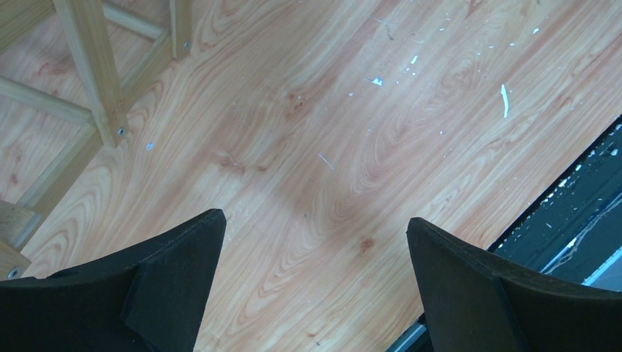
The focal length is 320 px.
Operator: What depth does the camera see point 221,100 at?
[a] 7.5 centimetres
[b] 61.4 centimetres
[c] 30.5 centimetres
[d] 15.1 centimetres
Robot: [c]
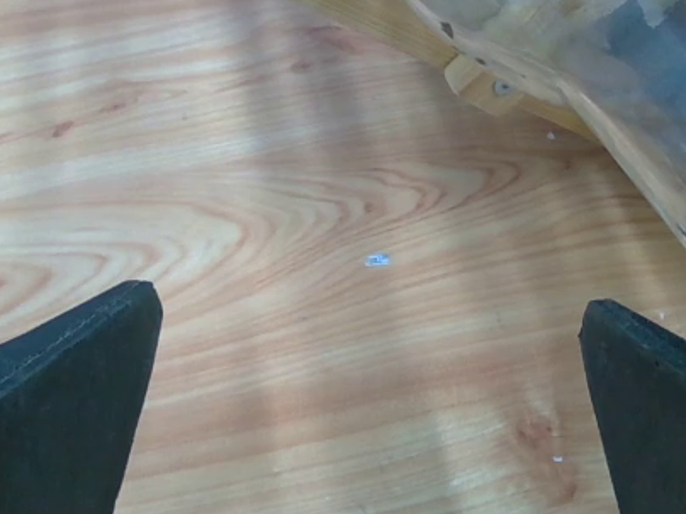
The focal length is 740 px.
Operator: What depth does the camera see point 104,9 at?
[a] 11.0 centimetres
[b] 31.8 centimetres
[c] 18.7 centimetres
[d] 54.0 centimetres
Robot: [b]
